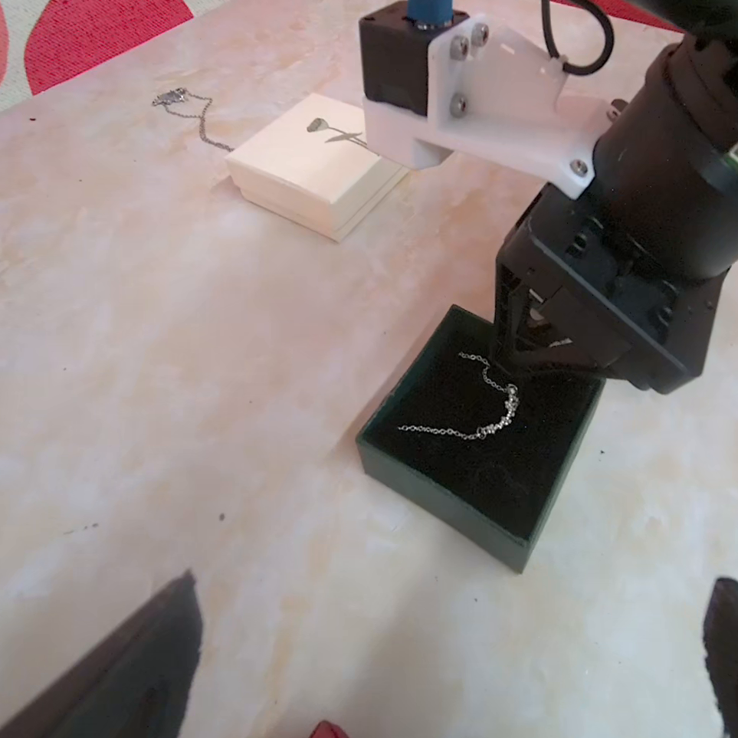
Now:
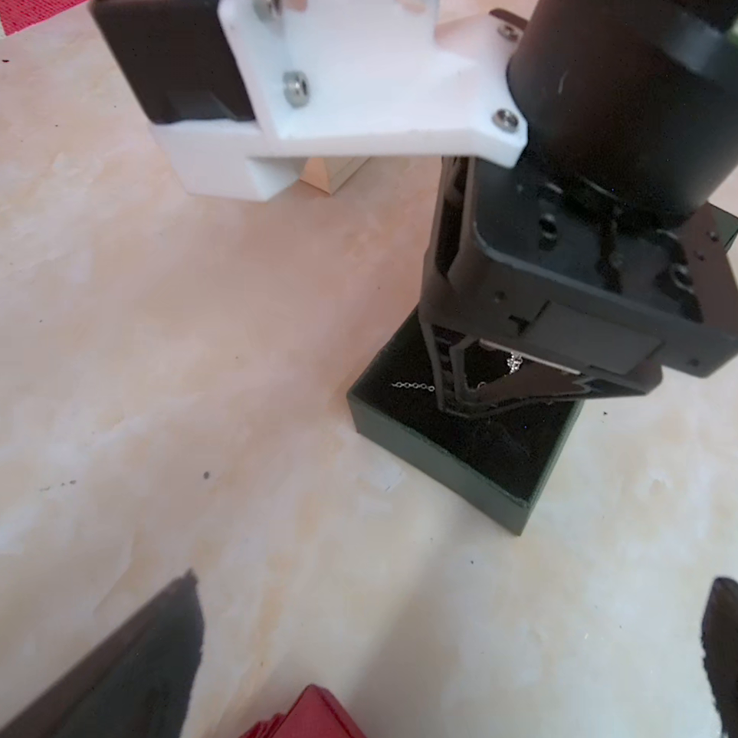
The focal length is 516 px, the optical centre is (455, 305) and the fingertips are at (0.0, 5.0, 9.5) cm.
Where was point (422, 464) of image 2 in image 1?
[427, 505]
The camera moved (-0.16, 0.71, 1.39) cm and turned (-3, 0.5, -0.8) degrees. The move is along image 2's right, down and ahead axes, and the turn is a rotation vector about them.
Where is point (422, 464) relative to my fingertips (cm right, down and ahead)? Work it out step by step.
In image 1: (427, 505)
Lens distortion: small, but non-square pixels can throw off triangulation
Depth ~ 20.8 cm
Right of the camera ~ -1.3 cm
Down from the camera ~ 6.0 cm
Offset = (right, down, depth) - fingertips = (-1.3, 6.0, 20.8) - (0.0, 5.0, 9.5) = (-1.3, 1.0, 11.3) cm
If I closed now, would that point be between the fingertips? no
